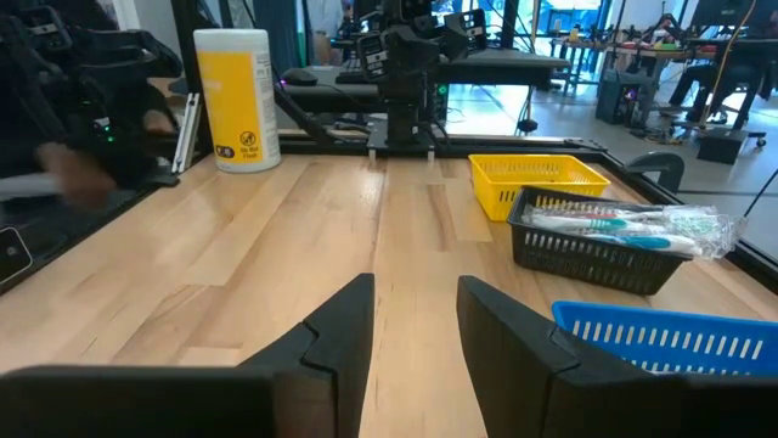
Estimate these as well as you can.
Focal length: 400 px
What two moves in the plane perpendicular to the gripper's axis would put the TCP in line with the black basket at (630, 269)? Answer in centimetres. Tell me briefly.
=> Go 21.1 centimetres to the right and 10.9 centimetres down.
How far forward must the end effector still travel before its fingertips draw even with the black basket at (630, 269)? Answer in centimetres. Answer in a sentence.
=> Moving straight along its axis, the tool tip reaches the level of the black basket at (630, 269) after 22.1 centimetres.
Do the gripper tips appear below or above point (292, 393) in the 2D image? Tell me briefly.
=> In the 2D image, the gripper tips are above point (292, 393).
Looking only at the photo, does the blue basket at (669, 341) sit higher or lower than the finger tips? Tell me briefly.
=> In the photo, the blue basket at (669, 341) appears lower than the finger tips.
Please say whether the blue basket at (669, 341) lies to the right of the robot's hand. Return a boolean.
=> True
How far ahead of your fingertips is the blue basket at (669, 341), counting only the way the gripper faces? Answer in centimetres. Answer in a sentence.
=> The approach depth from the fingertips to the blue basket at (669, 341) is about 12.2 centimetres.
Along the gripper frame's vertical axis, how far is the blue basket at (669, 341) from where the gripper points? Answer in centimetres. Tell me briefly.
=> Shift 11.1 centimetres down.
